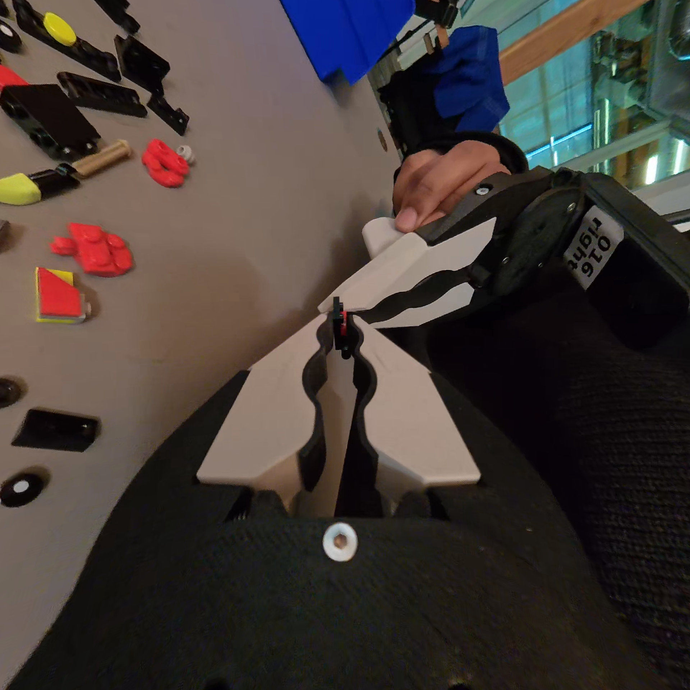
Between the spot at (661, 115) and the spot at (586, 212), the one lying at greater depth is the spot at (661, 115).
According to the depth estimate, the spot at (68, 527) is 8.2 cm from the camera.
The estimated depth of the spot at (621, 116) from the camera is 360.3 cm.
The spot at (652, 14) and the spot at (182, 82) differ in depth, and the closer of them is the spot at (182, 82).
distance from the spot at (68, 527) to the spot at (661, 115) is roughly 461.3 cm
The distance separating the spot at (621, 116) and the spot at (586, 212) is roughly 551.0 cm.
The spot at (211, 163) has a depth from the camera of 15.5 cm.
